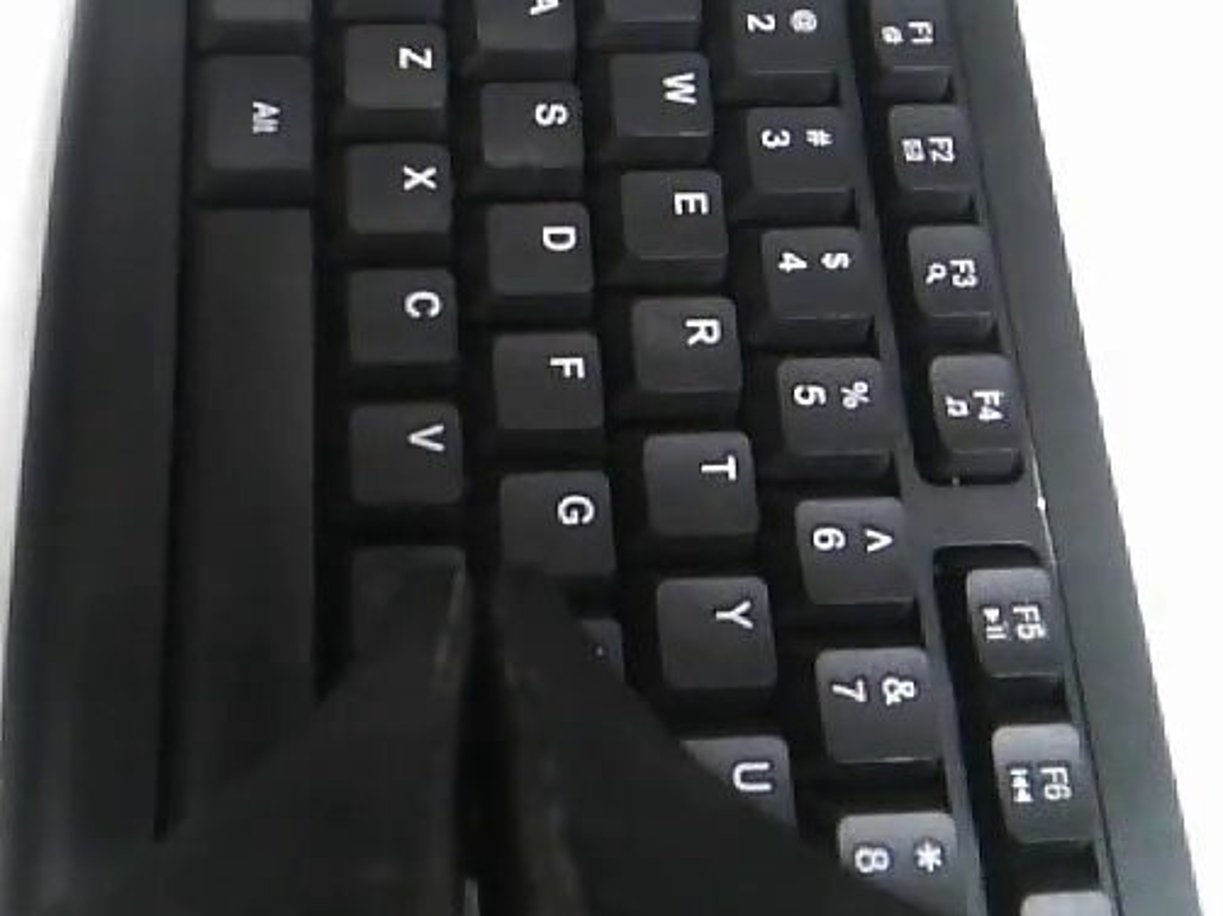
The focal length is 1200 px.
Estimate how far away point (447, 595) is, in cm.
10.6
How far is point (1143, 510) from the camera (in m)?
0.18
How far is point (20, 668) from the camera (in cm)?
15.3
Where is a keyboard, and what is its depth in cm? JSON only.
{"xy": [566, 210], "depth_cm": 16.8}
